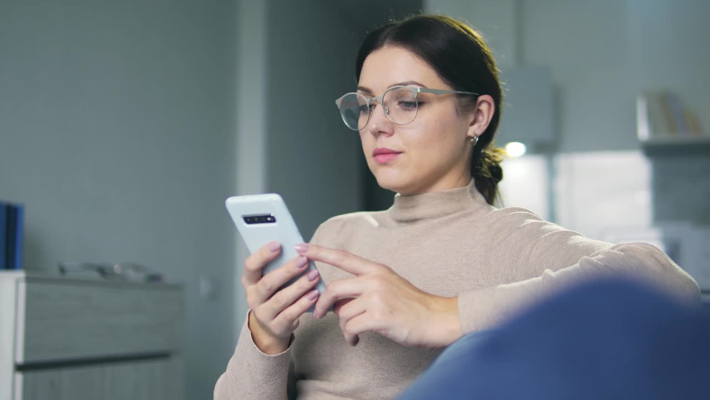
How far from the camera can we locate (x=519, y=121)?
3998 millimetres

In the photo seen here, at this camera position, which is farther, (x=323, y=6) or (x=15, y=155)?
(x=323, y=6)

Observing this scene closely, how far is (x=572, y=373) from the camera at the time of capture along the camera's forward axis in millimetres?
317

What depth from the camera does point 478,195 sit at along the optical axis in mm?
1380

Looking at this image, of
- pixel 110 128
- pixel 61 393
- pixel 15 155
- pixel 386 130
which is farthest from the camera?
pixel 110 128

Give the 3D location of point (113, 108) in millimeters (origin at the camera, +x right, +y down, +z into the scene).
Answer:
(-1269, -479, 3635)

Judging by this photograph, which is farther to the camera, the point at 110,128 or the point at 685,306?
the point at 110,128

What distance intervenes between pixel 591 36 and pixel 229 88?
2.49m

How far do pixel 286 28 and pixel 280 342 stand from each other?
184 inches

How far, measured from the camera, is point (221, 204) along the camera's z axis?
189 inches

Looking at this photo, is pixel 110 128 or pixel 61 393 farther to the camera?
pixel 110 128

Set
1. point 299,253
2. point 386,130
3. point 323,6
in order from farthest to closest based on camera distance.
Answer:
point 323,6
point 386,130
point 299,253

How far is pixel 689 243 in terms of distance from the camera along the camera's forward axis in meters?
3.94

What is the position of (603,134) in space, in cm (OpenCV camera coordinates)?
(153, -40, 426)

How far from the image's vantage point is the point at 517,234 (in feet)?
3.73

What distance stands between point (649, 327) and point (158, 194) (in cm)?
393

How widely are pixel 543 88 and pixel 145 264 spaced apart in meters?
2.48

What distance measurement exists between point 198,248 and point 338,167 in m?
2.18

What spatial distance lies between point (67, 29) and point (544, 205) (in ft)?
9.34

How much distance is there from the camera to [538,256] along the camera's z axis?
1.07 m

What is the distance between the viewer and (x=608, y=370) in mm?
309

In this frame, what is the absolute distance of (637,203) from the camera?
412 centimetres

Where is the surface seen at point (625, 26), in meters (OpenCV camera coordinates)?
(1.68, -1.08, 4.30)
